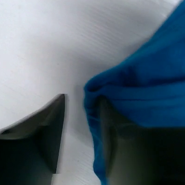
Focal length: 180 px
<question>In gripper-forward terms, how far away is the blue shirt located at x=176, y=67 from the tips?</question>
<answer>~1.2 cm.</answer>
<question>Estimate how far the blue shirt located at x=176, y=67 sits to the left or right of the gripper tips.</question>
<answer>Right: 7.2 cm.</answer>
